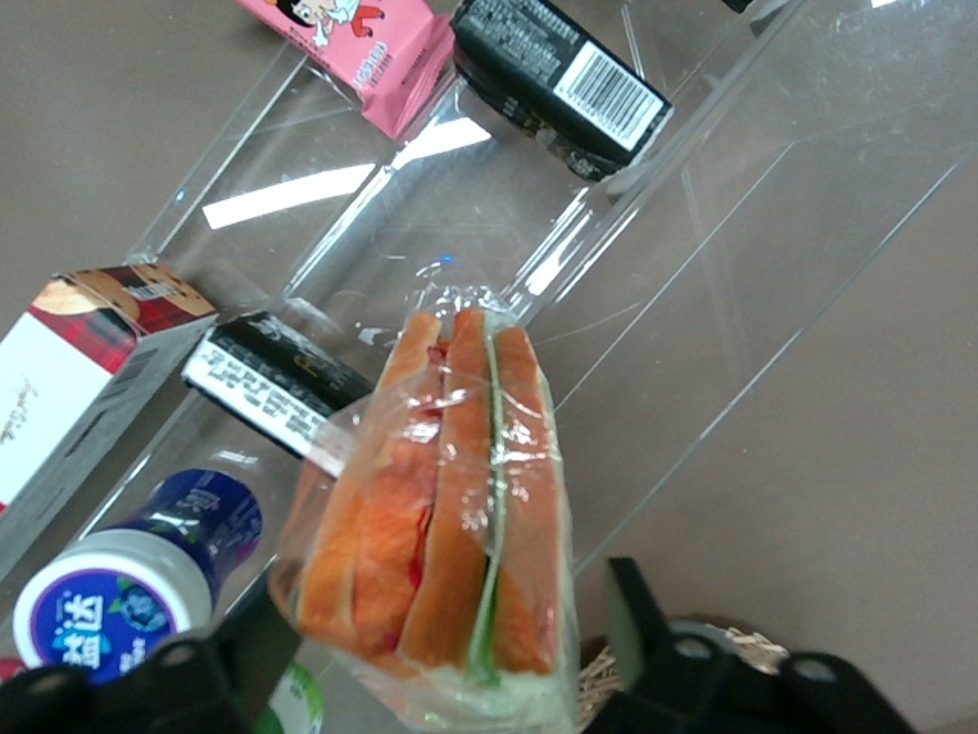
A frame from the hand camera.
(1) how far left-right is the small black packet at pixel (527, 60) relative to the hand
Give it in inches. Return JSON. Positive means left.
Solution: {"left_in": -0.8}
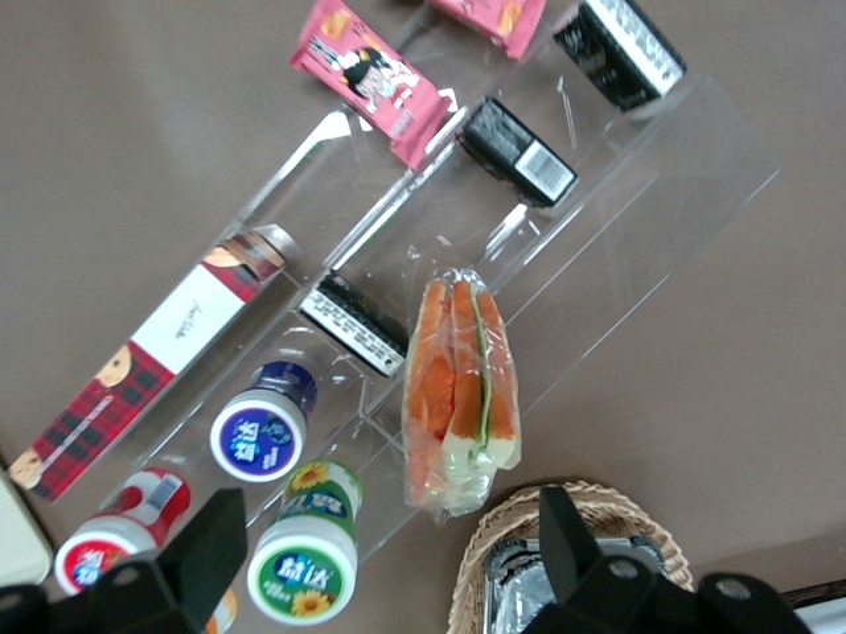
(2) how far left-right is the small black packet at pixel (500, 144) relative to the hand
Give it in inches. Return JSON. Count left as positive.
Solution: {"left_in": -2.0}
